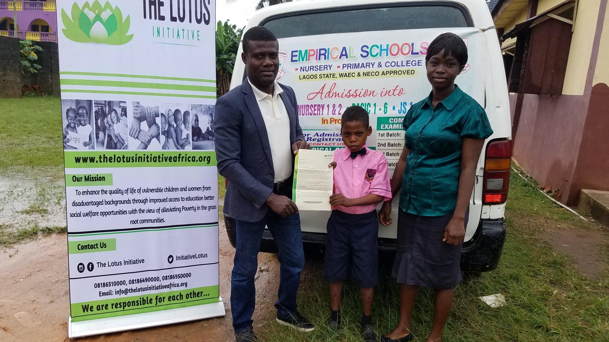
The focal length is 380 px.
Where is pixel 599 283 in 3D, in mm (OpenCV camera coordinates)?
(2415, 926, 3123)

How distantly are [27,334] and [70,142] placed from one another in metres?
1.32

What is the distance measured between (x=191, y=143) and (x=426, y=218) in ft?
5.14

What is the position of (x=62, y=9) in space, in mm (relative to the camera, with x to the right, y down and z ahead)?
(-1370, -913, 2158)

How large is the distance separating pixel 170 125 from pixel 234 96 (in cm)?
64

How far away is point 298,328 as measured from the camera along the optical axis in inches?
97.2

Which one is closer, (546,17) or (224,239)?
(224,239)

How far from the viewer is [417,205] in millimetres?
2127

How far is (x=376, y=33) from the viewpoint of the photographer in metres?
2.40

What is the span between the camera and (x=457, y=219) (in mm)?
2027

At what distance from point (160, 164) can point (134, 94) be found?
464 millimetres

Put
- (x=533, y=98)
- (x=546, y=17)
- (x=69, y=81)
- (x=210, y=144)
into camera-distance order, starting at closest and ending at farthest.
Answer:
(x=69, y=81), (x=210, y=144), (x=546, y=17), (x=533, y=98)

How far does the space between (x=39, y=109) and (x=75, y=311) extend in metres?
15.6

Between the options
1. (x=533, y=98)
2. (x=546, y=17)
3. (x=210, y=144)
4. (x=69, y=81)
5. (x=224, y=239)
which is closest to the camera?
(x=69, y=81)

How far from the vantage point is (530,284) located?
3.03m

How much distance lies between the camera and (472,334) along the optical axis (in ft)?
7.86

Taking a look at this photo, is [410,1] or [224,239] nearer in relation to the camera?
[410,1]

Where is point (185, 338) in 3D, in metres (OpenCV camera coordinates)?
(-0.78, 1.10, 2.50)

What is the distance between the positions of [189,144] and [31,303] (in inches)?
69.2

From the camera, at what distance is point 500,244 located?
7.49 ft

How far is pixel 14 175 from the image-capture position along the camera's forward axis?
6.47 m

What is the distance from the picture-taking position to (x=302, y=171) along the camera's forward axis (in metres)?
2.16

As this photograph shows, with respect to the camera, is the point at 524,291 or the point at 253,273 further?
the point at 524,291
